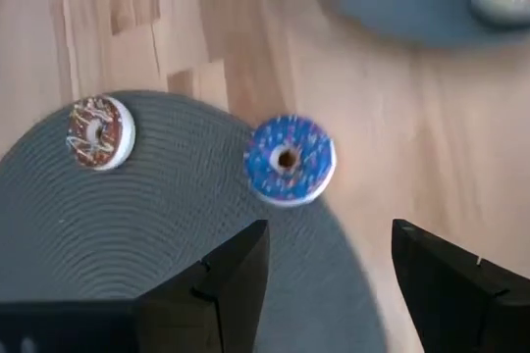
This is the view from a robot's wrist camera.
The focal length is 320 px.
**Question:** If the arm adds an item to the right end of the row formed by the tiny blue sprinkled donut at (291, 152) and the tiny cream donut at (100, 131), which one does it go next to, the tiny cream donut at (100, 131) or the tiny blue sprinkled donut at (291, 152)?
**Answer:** the tiny blue sprinkled donut

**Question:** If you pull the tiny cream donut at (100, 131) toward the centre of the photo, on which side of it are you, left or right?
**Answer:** right

